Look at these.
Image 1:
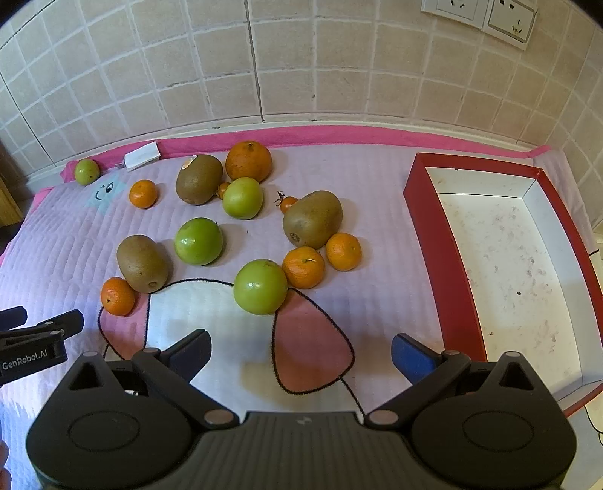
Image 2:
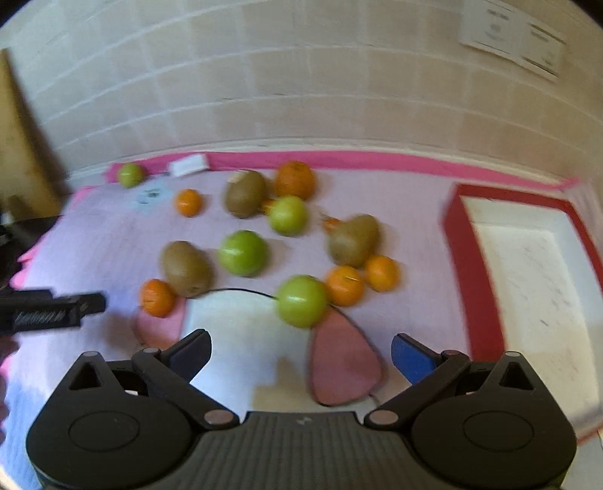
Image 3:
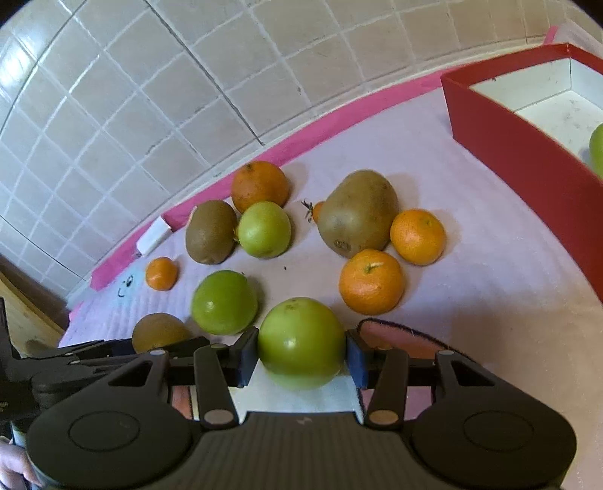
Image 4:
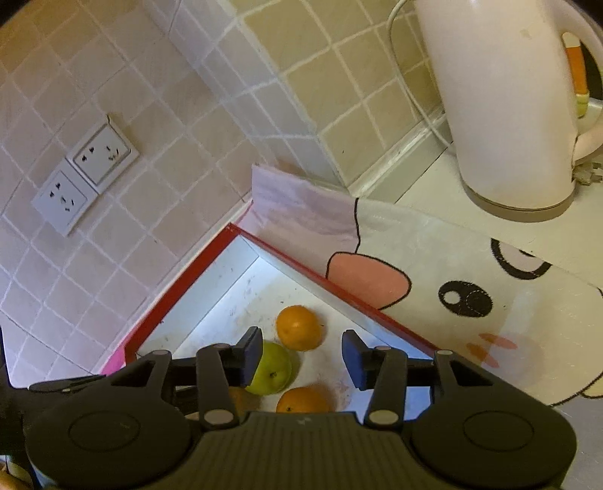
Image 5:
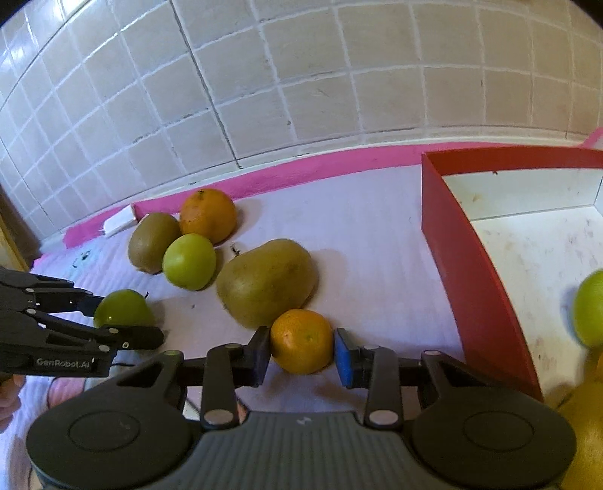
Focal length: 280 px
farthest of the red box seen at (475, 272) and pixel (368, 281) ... pixel (368, 281)
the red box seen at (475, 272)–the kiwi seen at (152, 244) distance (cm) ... 26
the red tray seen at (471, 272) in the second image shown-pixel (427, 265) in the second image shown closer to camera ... red tray seen at (471, 272) in the second image shown
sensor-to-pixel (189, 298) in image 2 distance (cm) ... 31
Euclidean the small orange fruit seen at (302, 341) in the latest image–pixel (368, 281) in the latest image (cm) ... 8
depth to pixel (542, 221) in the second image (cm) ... 30
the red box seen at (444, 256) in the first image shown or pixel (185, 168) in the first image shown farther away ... pixel (185, 168) in the first image shown
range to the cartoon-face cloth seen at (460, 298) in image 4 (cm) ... 20
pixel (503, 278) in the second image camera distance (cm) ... 29
